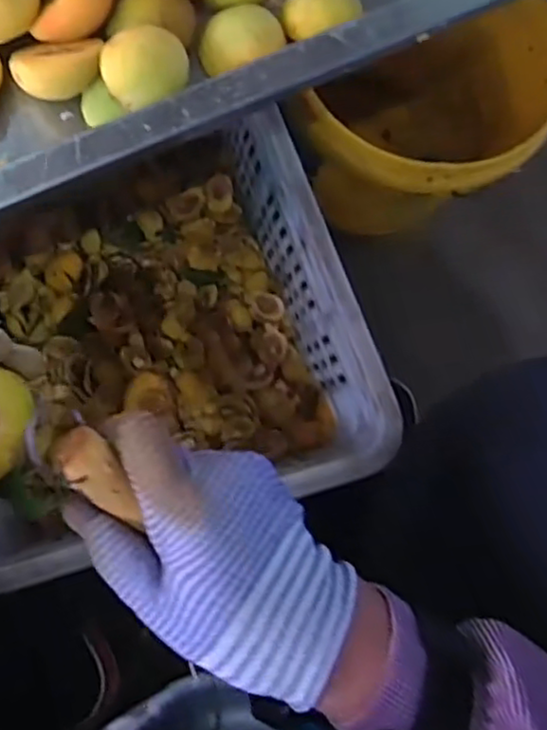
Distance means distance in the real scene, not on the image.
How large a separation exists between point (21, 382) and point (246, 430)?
37.5 centimetres

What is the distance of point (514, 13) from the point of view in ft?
2.21

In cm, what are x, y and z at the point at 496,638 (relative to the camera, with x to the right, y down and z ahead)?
(9.0, 11.0, 34.6)

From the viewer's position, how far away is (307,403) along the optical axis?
70.7 cm

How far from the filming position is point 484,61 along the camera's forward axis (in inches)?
29.03

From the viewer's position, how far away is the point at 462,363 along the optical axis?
2.853 ft

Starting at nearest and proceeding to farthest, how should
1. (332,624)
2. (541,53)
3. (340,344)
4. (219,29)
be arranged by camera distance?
(332,624), (219,29), (340,344), (541,53)

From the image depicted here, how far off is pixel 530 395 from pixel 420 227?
39.9 cm

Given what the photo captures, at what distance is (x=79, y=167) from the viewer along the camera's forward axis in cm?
35.9

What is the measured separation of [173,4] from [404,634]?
37.7 centimetres

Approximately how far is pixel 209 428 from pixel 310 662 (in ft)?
1.24

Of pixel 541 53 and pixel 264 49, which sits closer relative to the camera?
pixel 264 49

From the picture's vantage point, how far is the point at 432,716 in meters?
0.34

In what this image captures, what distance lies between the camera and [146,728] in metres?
0.42

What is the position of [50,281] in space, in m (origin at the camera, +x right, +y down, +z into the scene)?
(-0.241, -0.090, 0.677)

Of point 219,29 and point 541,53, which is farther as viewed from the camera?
point 541,53

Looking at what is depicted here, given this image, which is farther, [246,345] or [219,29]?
[246,345]

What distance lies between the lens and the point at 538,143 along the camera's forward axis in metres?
0.63

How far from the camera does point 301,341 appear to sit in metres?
0.70

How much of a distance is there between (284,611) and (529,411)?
228 millimetres

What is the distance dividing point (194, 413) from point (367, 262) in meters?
0.29

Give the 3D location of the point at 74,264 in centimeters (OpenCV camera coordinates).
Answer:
(-21.7, -11.0, 68.5)

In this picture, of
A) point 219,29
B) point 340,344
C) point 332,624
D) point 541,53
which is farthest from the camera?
point 541,53
